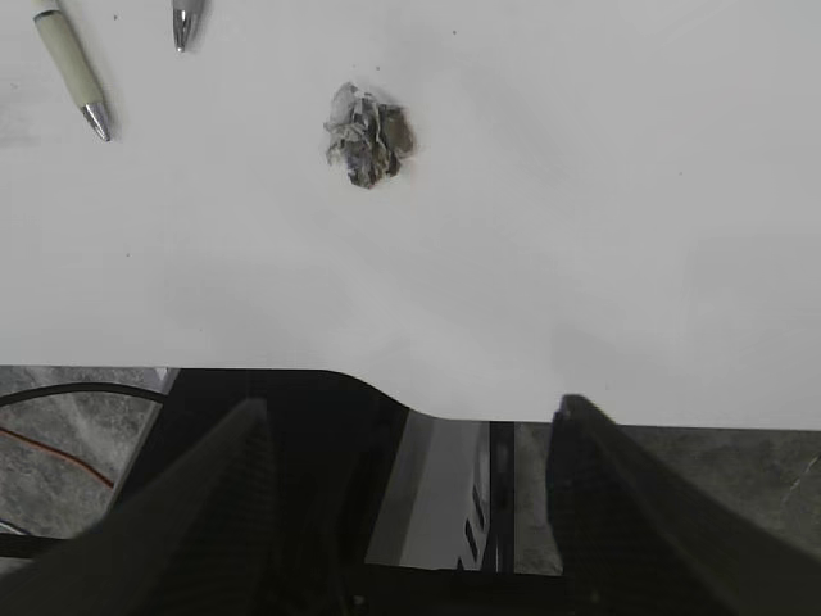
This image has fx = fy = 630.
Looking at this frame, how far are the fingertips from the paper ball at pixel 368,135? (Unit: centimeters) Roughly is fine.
About 15 cm.
